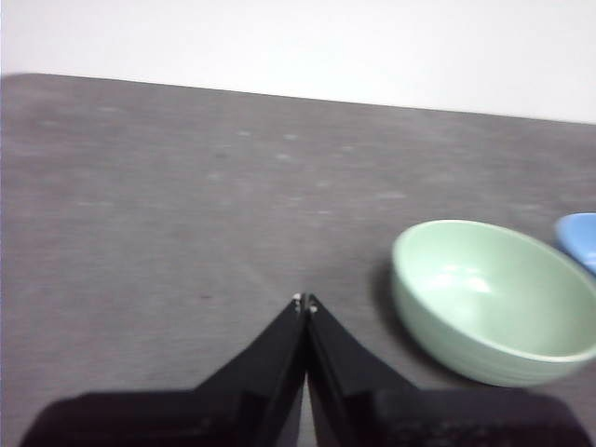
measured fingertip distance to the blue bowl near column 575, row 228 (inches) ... 13.9
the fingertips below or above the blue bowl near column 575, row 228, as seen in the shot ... below
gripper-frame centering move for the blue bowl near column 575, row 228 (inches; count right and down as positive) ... (9.5, 2.6)
